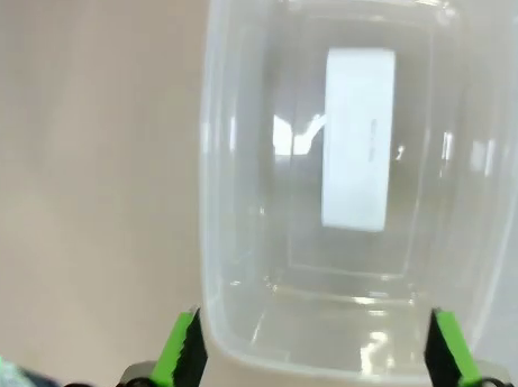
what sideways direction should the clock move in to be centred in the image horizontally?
Left
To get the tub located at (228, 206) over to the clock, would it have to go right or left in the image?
Right
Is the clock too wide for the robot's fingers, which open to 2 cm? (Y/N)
Y
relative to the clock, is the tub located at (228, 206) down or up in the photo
Down
